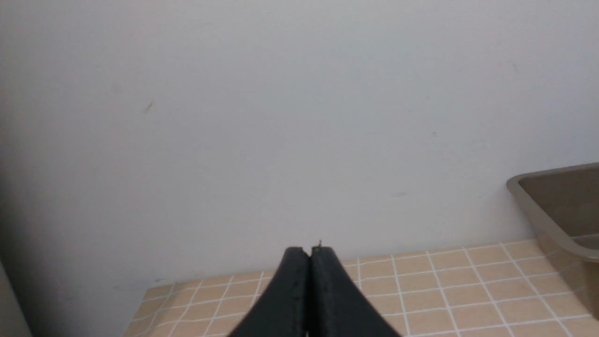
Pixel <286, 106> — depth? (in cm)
Around 54.0 centimetres.
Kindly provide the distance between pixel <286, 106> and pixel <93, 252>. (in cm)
The distance is about 36.6 centimetres.
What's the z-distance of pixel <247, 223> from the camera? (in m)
The depth is 0.600 metres.
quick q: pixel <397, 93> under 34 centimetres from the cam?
no
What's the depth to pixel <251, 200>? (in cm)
Depth: 58.8 centimetres.
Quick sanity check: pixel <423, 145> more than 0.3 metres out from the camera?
yes
